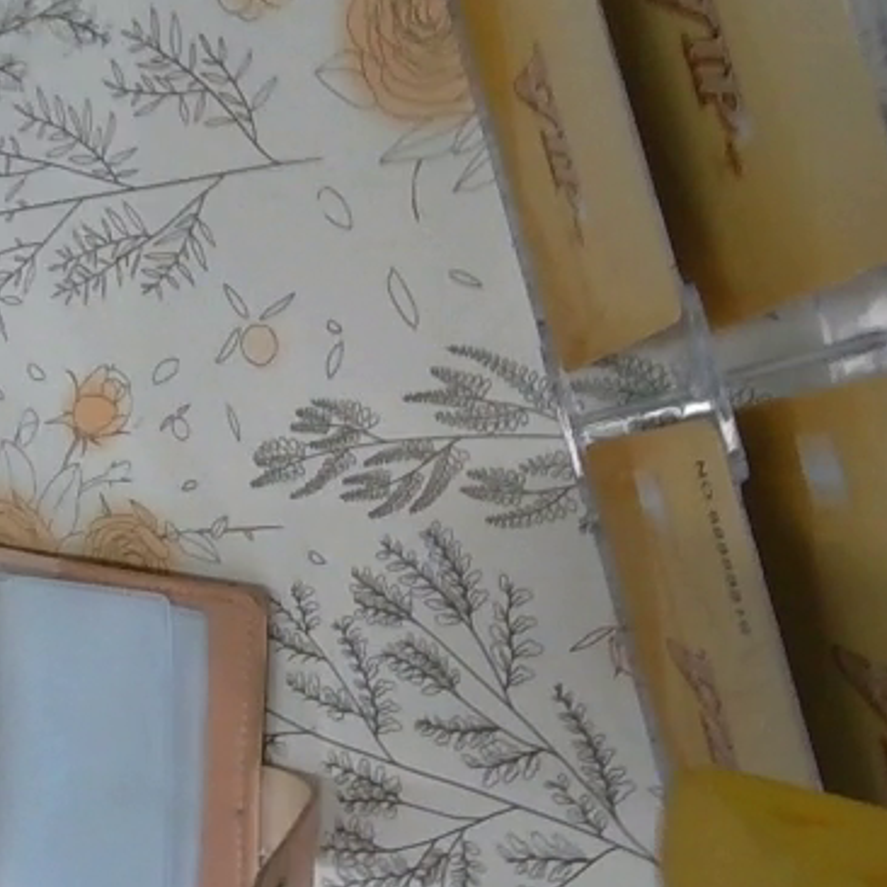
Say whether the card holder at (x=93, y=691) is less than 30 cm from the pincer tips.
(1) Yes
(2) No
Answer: 1
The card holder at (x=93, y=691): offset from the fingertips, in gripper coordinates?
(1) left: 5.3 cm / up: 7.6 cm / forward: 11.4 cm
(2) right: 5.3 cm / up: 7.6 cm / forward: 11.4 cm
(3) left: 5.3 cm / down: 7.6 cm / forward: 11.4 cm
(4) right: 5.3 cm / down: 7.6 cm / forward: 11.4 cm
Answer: 3
